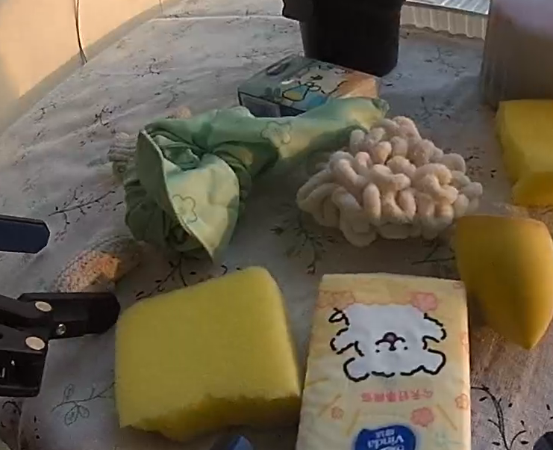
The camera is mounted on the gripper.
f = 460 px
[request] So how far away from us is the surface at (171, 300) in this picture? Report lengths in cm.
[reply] 17.1
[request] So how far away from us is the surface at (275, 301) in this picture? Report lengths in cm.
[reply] 15.9
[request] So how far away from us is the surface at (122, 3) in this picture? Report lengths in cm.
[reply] 59.9
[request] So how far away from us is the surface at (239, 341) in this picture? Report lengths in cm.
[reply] 15.0
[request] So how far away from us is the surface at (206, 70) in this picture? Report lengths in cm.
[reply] 37.6
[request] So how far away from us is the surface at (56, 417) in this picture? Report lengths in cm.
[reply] 16.7
